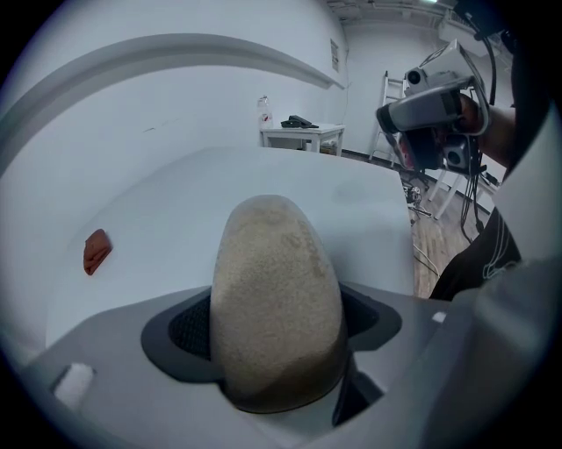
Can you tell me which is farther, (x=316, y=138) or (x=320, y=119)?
(x=320, y=119)

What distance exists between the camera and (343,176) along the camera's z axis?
0.890ft

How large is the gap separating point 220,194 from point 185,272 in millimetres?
175

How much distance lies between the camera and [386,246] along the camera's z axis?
14.0 centimetres

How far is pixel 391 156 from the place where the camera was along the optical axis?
210.6 centimetres

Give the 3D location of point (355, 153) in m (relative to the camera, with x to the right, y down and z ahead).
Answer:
(1.613, -1.534, 2.500)

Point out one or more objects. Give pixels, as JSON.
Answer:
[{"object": "pouch", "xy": [97, 252]}]

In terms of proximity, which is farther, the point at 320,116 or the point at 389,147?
the point at 389,147

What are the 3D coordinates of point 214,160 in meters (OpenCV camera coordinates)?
(-0.256, -0.239, 0.447)

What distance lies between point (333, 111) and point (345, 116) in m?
0.618

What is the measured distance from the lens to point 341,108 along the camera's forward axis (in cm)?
195.3

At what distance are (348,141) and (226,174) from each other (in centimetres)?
311.0

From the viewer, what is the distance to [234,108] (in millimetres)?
721

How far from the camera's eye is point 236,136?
0.852 meters

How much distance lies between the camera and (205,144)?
708 millimetres

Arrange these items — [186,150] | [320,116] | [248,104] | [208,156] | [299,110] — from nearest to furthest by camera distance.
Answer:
[208,156], [186,150], [248,104], [299,110], [320,116]

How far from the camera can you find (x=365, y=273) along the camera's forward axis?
0.124 m

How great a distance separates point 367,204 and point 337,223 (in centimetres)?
7.7
